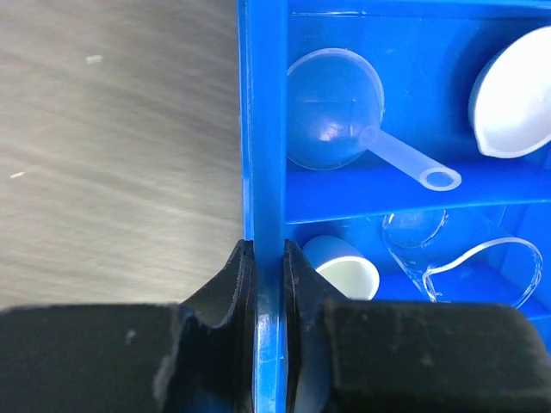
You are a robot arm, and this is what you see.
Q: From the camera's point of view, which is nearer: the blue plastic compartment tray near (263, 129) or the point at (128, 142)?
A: The blue plastic compartment tray near (263, 129)
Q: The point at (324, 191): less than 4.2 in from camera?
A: No
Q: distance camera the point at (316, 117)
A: 7.2 in
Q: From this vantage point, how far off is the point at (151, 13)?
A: 6.0 in
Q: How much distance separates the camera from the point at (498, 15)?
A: 6.8 in
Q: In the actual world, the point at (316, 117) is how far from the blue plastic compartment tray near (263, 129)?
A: 3.5 in
